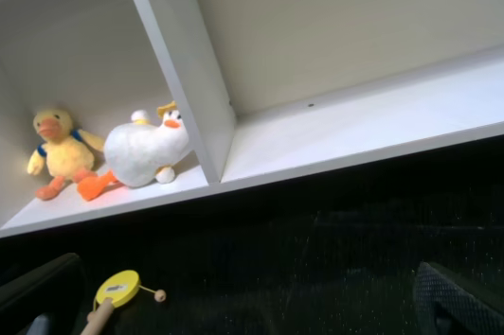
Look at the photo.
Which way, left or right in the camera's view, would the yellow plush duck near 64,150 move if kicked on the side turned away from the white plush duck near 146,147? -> right
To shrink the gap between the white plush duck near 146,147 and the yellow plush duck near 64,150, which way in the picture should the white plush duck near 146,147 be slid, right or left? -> left
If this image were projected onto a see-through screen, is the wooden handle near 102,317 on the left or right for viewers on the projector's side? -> left
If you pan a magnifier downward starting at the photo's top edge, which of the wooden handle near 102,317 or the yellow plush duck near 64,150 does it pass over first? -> the yellow plush duck
